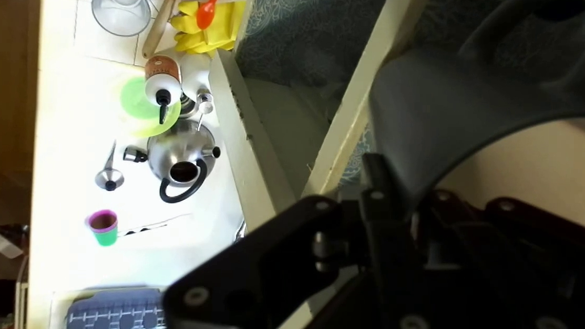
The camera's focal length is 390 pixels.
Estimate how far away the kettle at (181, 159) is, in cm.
105.0
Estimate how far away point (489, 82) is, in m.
0.14
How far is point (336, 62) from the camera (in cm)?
47.2
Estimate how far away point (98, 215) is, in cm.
116.3
